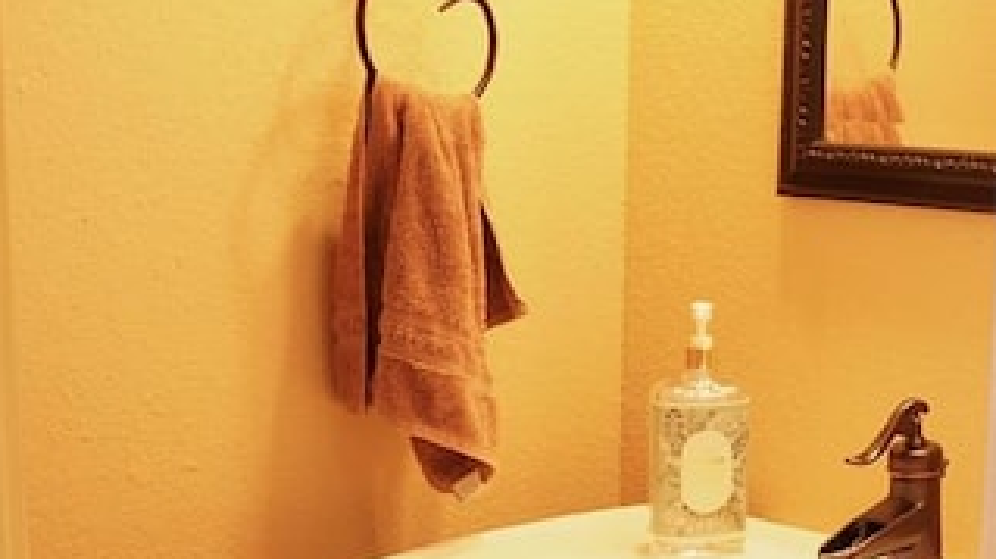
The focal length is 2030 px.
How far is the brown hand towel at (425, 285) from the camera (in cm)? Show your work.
Edge pixels: (473, 95), (412, 456)
Real size ≈ 34.5 cm
Apparent size = √((473 − 412)² + (456 − 95)²) = 366 px
Depth = focal length × real size / apparent size = 2030 × 34.5 / 366 = 191.4 cm
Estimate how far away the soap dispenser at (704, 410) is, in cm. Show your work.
Edge pixels: (700, 301), (698, 552)
Real size ≈ 24.6 cm
Apparent size = √((700 − 698)² + (552 − 301)²) = 251 px
Depth = focal length × real size / apparent size = 2030 × 24.6 / 251 = 199.0 cm
